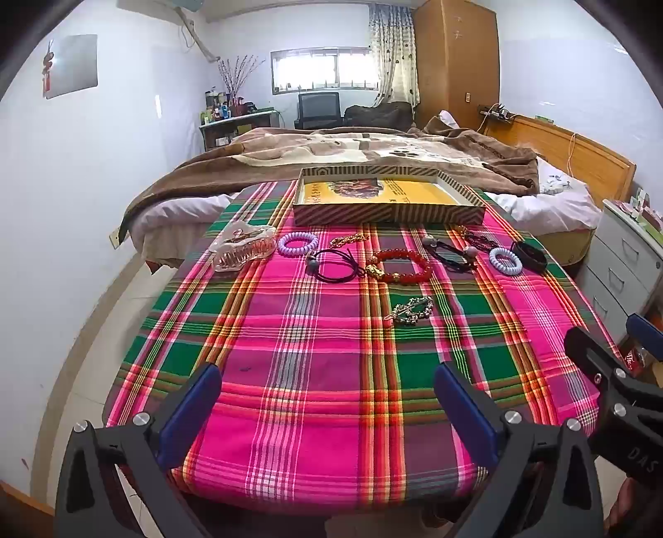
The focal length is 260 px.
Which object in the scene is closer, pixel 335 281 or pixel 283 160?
pixel 335 281

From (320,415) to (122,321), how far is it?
127.4 centimetres

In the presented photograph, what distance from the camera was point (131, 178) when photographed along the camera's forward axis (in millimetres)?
1121

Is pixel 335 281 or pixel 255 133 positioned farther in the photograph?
pixel 255 133

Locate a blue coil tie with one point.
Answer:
[506, 261]

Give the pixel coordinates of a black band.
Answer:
(531, 255)

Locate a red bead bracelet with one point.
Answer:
(400, 267)

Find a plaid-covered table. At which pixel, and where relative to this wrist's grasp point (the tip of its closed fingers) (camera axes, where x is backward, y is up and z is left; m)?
[332,373], offset (-0.063, -0.031, -0.003)

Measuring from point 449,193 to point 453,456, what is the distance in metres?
0.518

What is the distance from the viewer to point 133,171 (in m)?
1.132

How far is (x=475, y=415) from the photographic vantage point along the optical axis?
2.68 inches

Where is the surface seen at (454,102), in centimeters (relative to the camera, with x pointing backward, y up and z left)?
(-150.5, 156.4, -104.7)

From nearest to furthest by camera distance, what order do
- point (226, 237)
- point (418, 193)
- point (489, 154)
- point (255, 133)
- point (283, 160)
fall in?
point (226, 237) → point (418, 193) → point (283, 160) → point (489, 154) → point (255, 133)

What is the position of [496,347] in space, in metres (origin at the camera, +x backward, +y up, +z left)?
(-0.198, -0.054, -0.157)

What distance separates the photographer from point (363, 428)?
15.7 cm

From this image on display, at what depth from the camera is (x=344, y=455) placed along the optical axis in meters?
0.142

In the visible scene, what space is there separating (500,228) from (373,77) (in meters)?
2.726

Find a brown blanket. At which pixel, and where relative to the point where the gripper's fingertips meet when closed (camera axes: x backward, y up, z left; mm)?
[352,149], offset (-915, 682, -110)

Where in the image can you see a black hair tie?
(332, 269)

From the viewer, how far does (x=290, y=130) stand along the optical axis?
1.638 meters

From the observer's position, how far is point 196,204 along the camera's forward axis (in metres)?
0.585

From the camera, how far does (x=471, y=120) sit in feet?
5.141

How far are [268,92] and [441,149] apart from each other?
2.012 m
